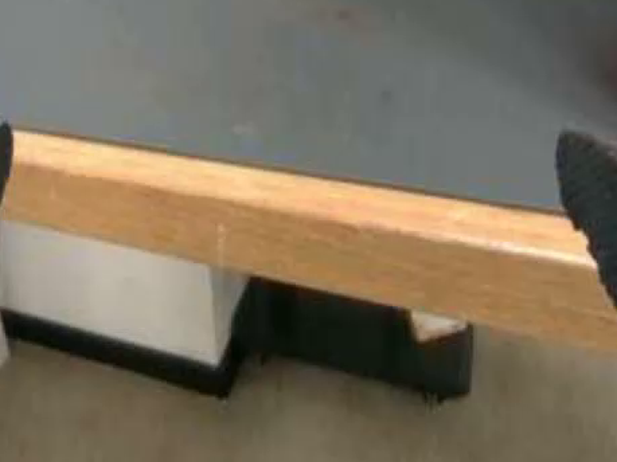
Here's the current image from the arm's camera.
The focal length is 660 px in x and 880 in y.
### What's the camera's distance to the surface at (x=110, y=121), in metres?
Somewhere near 0.27 metres.

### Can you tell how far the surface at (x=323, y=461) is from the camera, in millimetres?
1142 millimetres, roughly.

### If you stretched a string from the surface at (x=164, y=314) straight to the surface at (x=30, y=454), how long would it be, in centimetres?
They're about 30 centimetres apart.

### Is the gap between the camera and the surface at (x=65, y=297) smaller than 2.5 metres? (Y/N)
Y.

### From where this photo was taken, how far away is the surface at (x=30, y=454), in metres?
Its depth is about 1.16 metres.

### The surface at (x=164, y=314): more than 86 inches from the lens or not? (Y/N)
N.

